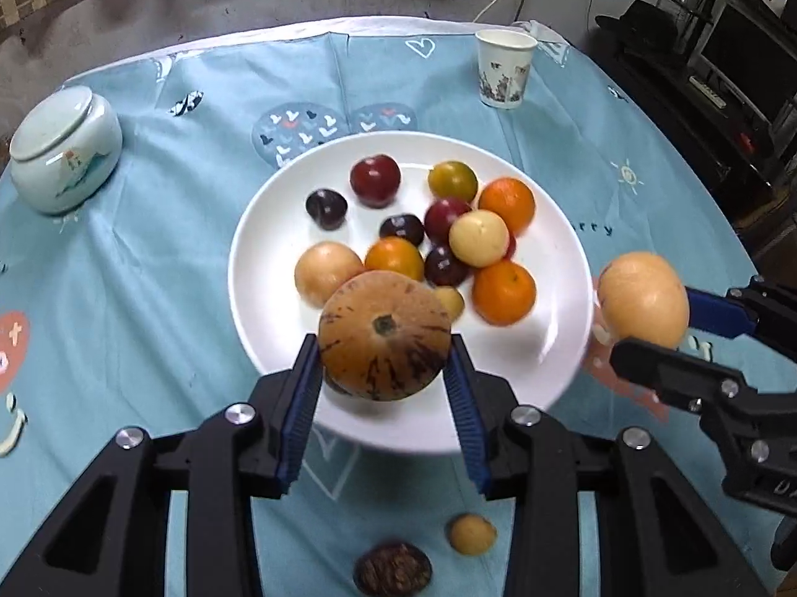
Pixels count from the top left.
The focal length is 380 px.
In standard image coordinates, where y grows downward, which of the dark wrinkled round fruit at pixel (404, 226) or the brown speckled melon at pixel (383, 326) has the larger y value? the brown speckled melon
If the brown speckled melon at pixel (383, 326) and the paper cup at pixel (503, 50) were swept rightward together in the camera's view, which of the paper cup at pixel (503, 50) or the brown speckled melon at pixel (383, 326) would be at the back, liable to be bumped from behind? the brown speckled melon
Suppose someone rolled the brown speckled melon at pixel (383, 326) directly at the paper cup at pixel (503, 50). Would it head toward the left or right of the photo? right
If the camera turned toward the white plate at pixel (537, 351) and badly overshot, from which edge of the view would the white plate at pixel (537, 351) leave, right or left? left
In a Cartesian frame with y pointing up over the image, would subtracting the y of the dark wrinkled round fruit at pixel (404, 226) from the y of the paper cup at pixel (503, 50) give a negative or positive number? positive
